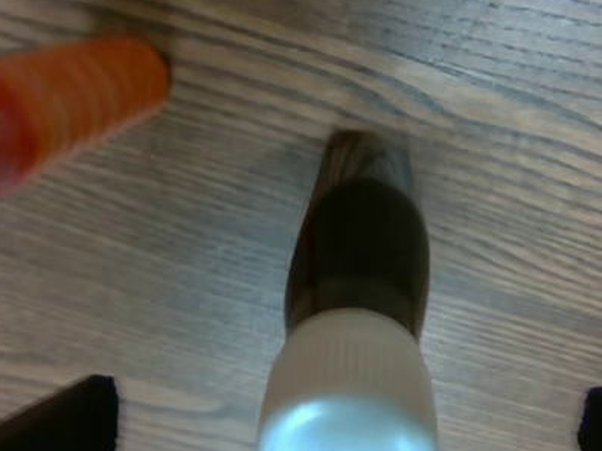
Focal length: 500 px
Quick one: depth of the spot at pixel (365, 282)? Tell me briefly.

It's roughly 101 millimeters from the lens.

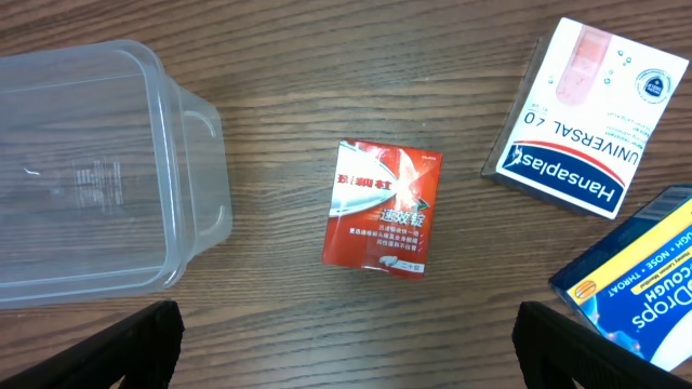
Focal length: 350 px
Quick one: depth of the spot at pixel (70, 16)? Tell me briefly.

It's roughly 289 millimeters from the lens.

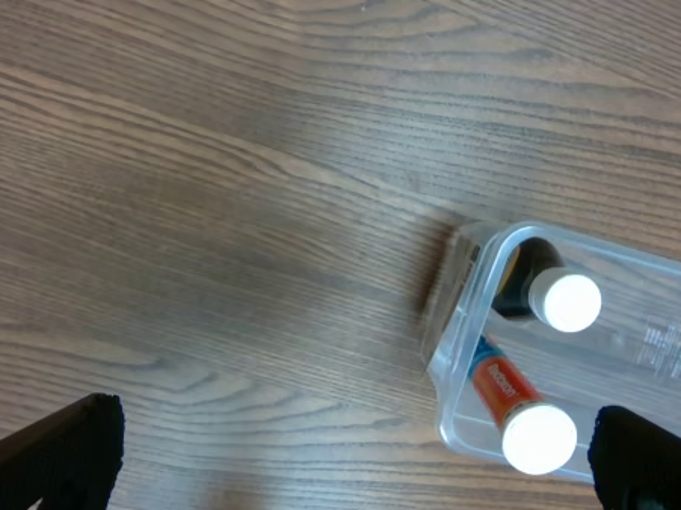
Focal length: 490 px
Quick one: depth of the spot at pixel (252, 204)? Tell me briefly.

It's roughly 332 millimeters from the lens.

